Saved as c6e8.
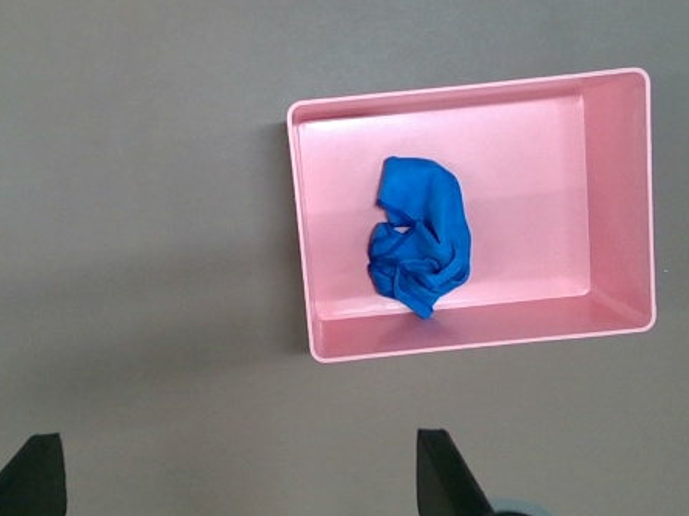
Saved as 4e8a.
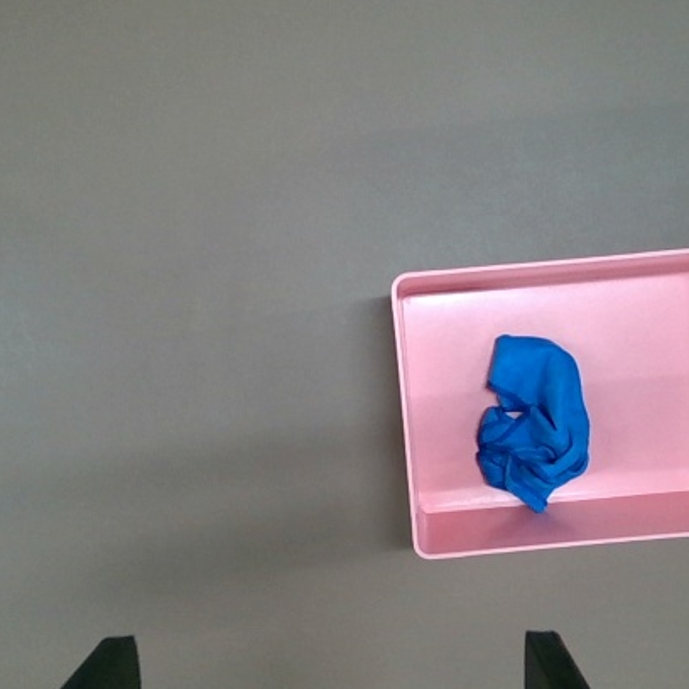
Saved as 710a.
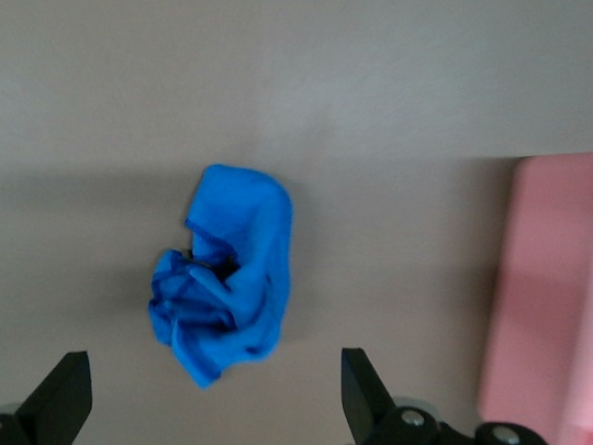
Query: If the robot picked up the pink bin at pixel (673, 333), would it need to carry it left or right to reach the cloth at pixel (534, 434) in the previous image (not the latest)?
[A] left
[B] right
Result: A
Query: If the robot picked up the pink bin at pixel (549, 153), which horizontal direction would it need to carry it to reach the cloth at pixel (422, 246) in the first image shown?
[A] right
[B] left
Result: B
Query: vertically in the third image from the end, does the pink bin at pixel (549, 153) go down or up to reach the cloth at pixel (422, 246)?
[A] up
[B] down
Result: B
